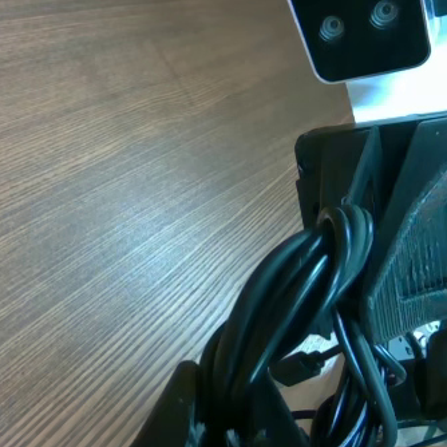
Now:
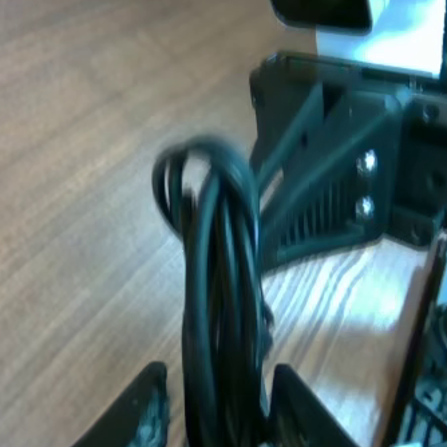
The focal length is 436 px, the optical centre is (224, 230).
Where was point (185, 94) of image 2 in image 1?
[178, 111]
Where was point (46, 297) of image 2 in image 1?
[0, 283]
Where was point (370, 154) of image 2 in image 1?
moved
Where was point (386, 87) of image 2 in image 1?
moved
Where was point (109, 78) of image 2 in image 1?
[108, 78]
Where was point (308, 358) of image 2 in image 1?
hidden
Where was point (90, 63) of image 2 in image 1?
[93, 59]
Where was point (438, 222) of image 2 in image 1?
moved
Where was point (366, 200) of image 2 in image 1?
moved
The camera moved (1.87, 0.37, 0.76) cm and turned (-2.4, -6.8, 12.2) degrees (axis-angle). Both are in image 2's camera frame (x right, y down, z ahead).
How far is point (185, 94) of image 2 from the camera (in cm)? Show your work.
Same point in image 1: (178, 111)
Lens distortion: small
With the camera's turn undone = (178, 111) rotated by (2.4, 6.8, -12.2) degrees = (203, 99)
Shift in x = 203 - 185 = 18 px
Pixels from centre = 203 - 224 = -21 px
Depth = (focal length * move right - pixels from centre * move ahead) / shift = (436 * 1.87 - (-21) * 0.76) / 18 = (815.32 - (-15.96)) / 18 = 831.28 / 18 = 46.2 cm
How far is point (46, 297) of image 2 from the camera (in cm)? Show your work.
Same point in image 1: (0, 283)
Lens distortion: small
With the camera's turn undone = (0, 283) rotated by (2.4, 6.8, -12.2) degrees = (76, 301)
Shift in x = 76 - 46 = 30 px
Pixels from centre = 76 - 224 = -148 px
Depth = (focal length * move right - pixels from centre * move ahead) / shift = (436 * 1.87 - (-148) * 0.76) / 30 = (815.32 - (-112.48)) / 30 = 927.8 / 30 = 30.9 cm
